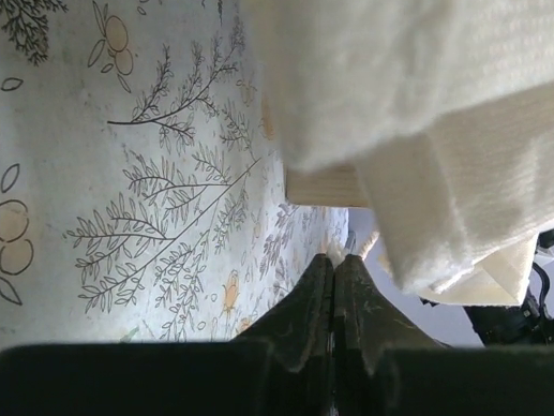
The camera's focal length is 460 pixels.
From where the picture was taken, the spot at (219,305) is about 22 centimetres away.
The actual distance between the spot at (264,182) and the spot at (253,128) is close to 4 centimetres.
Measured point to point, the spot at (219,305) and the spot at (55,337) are 10 centimetres apart.
